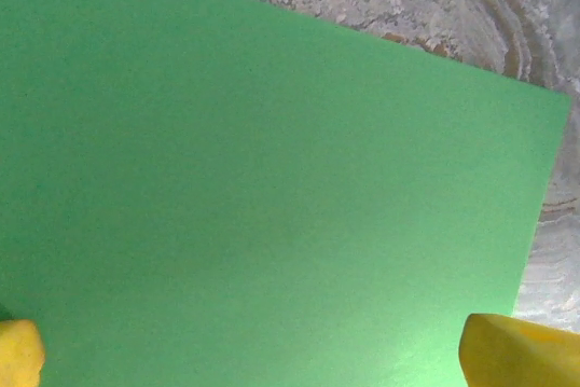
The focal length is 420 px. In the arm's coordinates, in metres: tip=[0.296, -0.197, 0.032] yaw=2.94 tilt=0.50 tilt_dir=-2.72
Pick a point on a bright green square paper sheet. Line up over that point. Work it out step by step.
Bright green square paper sheet: at (250, 208)
Going straight down, the gripper lands at: (218, 307)
Offset right in the picture ≈ 0.009 m
Offset up in the picture ≈ 0.025 m
Picture right, in the arm's axes = (cos(yaw), sin(yaw)) = (cos(2.94), sin(2.94)) = (-0.980, 0.200)
Picture up, in the arm's axes = (-sin(yaw), cos(yaw)) = (-0.200, -0.980)
Move = offset right * picture right + offset up * picture up = 0.009 * (-0.980, 0.200) + 0.025 * (-0.200, -0.980) = (-0.014, -0.023) m
Goal = tip + move = (0.296, -0.197) + (-0.014, -0.023) = (0.282, -0.220) m
Distance to move = sqrt((-0.014)^2 + (-0.023)^2) = 0.027 m
Lined up already (within 0.02 m)? 0.027 >= 0.02, so no
